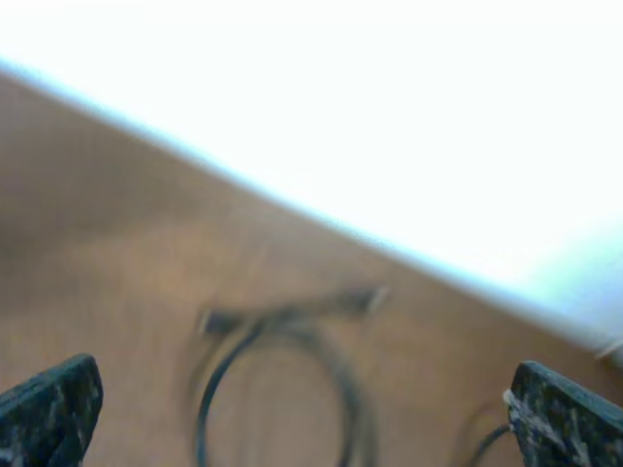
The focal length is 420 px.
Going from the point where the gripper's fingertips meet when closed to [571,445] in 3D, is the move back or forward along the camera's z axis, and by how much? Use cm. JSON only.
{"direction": "back", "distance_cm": 1.8}

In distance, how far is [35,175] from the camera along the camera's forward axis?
330 mm

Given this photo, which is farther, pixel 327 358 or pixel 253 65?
pixel 327 358

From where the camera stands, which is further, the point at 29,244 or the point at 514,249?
the point at 514,249

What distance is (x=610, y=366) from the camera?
0.46 m

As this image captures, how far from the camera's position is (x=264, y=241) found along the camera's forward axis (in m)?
0.38

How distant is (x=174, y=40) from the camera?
0.32 metres

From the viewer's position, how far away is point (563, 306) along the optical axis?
461 millimetres

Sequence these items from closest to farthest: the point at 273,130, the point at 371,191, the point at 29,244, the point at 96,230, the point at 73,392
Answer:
the point at 73,392, the point at 29,244, the point at 96,230, the point at 273,130, the point at 371,191

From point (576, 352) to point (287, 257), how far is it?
33.3 cm

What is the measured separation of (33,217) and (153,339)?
0.429 feet

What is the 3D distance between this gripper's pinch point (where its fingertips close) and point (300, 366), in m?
0.25

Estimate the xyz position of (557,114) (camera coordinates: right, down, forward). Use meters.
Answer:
(0.171, -0.083, 0.291)

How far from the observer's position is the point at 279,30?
0.967 feet

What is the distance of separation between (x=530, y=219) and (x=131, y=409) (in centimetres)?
35.2

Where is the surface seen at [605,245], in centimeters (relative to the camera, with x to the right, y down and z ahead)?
(26.2, 1.1, 37.4)

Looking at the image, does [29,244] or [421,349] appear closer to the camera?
[29,244]

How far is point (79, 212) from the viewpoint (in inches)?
12.94

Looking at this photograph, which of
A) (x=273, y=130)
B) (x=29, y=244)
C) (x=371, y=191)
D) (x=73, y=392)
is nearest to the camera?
(x=73, y=392)

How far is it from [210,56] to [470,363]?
1.152ft

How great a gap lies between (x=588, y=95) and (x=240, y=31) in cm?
24.2

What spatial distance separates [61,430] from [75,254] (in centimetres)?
26.5

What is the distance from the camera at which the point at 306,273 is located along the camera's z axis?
376 millimetres

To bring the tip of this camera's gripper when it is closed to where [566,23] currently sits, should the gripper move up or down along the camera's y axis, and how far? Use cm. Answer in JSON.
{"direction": "up", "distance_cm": 15.8}

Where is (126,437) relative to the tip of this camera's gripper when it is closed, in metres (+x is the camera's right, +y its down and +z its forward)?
(-0.118, 0.097, 0.173)

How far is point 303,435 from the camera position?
0.31m

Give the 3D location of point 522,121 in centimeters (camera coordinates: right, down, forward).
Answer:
(15.2, -8.1, 30.2)
